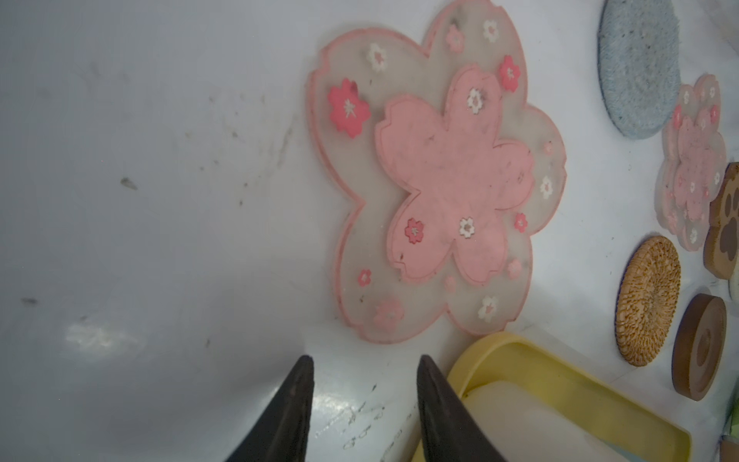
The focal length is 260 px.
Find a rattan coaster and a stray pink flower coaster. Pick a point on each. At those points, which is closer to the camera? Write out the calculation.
Rattan coaster: pixel (650, 284), depth: about 22.0 cm
Stray pink flower coaster: pixel (442, 156), depth: about 12.1 cm
Compare the depths: 12.1 < 22.0
Answer: stray pink flower coaster
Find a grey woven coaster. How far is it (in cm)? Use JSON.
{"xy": [637, 35], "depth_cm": 18.1}
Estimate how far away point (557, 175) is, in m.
0.159
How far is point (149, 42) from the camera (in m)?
0.074
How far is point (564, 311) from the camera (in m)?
0.176
